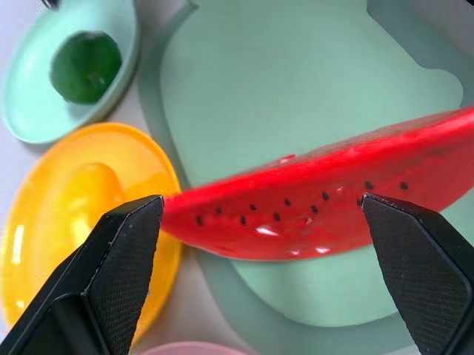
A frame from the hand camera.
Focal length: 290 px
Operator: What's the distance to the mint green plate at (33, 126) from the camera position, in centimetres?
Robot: The mint green plate at (33, 126) sits about 30.5 centimetres away.
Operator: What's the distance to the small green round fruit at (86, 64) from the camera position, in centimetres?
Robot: The small green round fruit at (86, 64) sits about 25.6 centimetres away.
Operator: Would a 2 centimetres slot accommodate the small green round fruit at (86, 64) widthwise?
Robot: No
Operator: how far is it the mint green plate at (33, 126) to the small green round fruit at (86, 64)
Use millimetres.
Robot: Looks like 105 millimetres.
